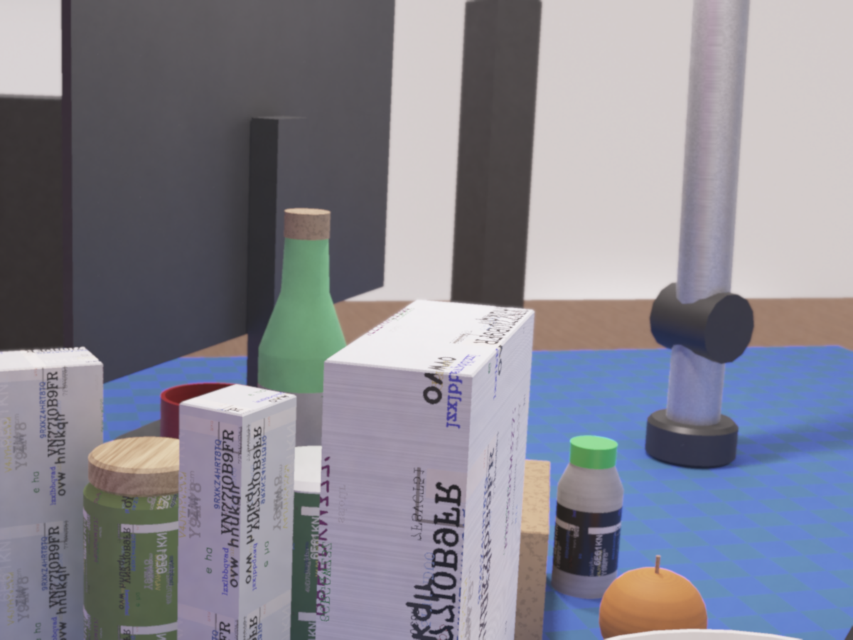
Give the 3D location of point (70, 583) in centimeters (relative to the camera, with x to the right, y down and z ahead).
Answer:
(-19.6, 14.5, 72.0)

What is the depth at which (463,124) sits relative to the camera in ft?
12.156

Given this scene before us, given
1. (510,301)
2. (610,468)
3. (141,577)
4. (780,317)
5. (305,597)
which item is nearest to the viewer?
(141,577)

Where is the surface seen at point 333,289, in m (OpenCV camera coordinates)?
(-0.090, -0.030, 1.260)

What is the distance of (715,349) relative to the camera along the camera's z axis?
1.103 meters

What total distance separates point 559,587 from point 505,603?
0.222m

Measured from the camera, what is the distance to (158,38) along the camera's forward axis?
941 millimetres

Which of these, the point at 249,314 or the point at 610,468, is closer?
the point at 610,468

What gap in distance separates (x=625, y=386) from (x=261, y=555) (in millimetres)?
851

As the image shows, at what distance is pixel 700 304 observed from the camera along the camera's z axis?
1104mm

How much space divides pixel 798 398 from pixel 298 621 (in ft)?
2.708

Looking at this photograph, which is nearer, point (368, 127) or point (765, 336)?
point (368, 127)

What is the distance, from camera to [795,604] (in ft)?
2.766

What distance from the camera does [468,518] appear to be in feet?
1.694

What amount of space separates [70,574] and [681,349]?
0.591m

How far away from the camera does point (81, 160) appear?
2.869 ft

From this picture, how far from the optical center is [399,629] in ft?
1.719
